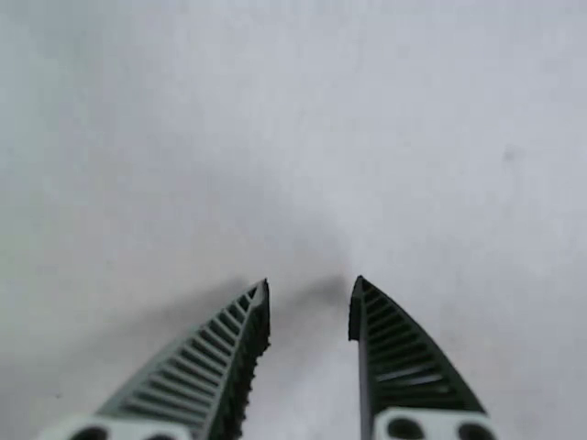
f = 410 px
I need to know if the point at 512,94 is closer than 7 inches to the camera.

Yep.

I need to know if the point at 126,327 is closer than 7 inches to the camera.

Yep.

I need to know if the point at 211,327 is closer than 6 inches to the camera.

Yep.

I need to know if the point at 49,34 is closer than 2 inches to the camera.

Nope.

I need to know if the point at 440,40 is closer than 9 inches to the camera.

Yep.

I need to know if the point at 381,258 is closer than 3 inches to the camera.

Nope.

